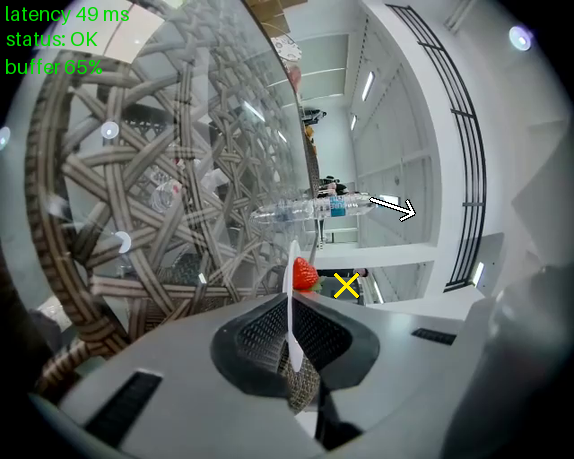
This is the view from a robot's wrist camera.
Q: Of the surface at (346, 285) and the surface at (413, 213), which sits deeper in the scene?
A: the surface at (413, 213)
